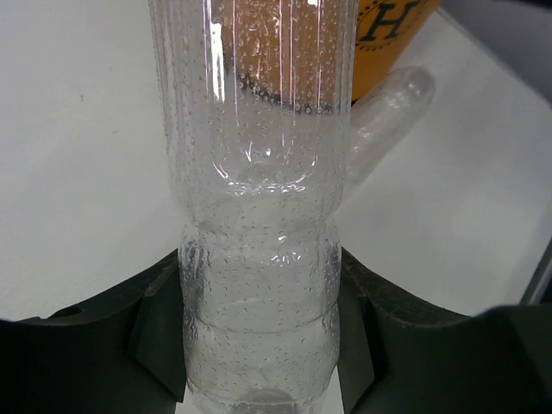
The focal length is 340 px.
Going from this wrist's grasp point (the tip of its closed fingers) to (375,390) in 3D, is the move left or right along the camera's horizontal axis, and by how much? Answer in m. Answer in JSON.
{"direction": "right", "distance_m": 0.027}

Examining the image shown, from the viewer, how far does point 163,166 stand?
0.339 m

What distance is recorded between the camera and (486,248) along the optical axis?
15.54 inches

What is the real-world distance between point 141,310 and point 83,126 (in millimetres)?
318

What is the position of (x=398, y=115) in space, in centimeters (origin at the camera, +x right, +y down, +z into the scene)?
(15.0, -12.1, 42.1)

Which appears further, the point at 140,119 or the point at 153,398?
the point at 140,119

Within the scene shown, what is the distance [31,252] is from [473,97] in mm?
547

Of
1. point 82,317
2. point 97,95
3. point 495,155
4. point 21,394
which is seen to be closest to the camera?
point 21,394

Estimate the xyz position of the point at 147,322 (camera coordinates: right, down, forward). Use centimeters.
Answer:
(-3.2, 2.7, 8.3)

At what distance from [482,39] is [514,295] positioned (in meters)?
0.389

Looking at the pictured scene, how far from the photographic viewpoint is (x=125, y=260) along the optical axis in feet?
1.002

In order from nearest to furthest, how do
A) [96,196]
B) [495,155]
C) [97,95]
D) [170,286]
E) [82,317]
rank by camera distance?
1. [82,317]
2. [170,286]
3. [96,196]
4. [97,95]
5. [495,155]

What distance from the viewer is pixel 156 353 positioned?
0.292 feet

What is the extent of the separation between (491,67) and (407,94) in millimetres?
164

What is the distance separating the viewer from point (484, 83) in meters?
0.472

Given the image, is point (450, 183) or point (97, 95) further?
point (450, 183)

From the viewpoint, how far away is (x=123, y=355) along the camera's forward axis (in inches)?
2.79

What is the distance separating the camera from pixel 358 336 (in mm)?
87

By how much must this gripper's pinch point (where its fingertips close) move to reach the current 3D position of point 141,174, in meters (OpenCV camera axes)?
(-0.129, -0.053, 0.182)

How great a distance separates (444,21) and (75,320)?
595 mm

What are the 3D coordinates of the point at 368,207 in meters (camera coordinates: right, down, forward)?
(0.101, -0.005, 0.376)

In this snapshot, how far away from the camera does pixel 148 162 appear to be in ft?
1.104

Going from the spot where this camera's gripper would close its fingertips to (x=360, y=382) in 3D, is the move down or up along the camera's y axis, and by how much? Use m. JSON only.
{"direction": "down", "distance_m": 0.028}

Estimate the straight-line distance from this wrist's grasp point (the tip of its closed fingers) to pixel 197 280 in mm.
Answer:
39

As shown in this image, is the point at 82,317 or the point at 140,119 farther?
the point at 140,119

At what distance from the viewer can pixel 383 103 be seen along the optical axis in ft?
1.380

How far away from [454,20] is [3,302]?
2.167 feet
